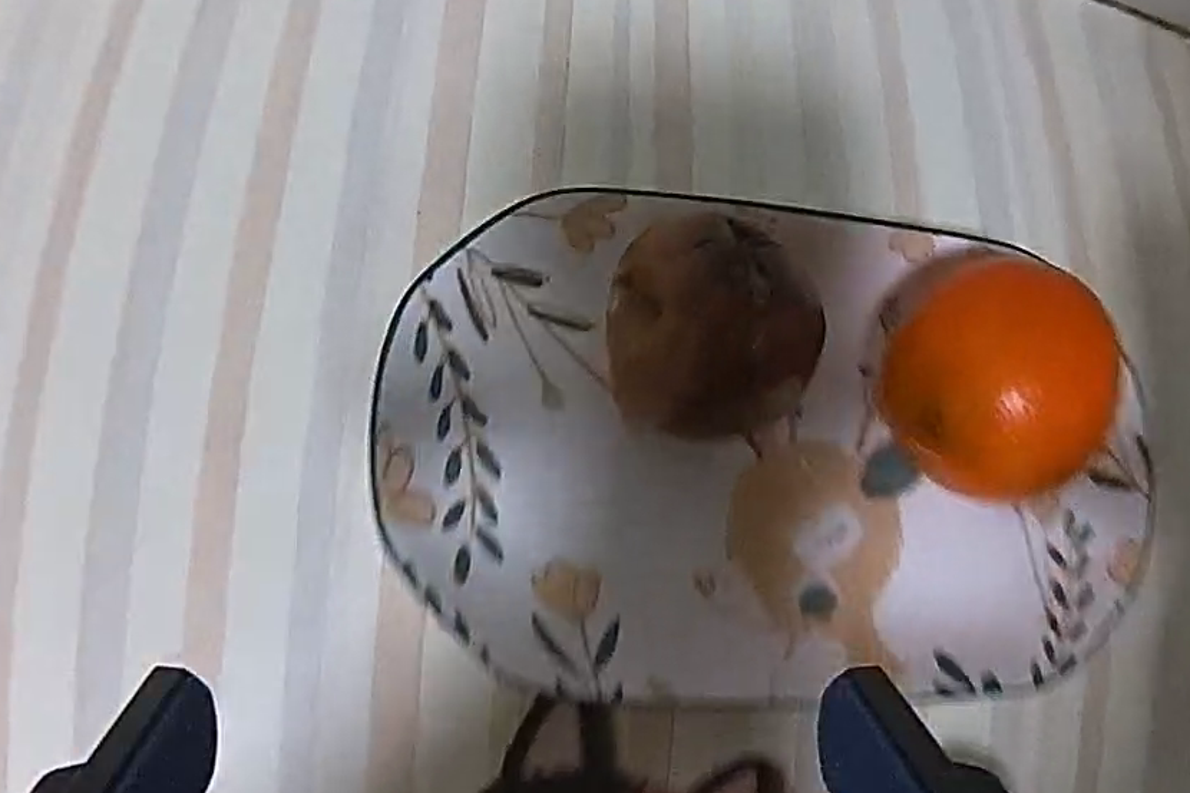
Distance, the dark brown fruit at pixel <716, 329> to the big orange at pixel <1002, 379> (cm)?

8.5 centimetres

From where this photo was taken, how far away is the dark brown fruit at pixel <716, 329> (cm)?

22.5 centimetres

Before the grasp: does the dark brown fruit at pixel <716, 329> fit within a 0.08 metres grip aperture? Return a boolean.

True

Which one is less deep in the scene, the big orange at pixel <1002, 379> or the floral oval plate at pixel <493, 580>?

The big orange

